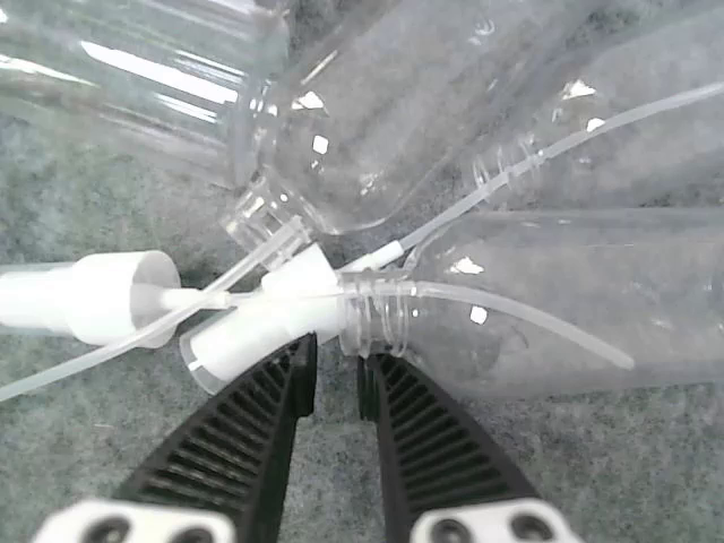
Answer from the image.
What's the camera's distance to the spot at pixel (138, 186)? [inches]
5.6 inches.
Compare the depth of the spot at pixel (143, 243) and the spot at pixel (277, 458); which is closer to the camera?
The spot at pixel (277, 458).
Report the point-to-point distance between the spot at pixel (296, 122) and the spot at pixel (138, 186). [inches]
1.8 inches.
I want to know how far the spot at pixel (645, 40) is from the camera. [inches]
5.8 inches.
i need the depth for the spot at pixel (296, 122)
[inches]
5.5 inches.
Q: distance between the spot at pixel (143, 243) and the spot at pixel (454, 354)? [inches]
3.5 inches.
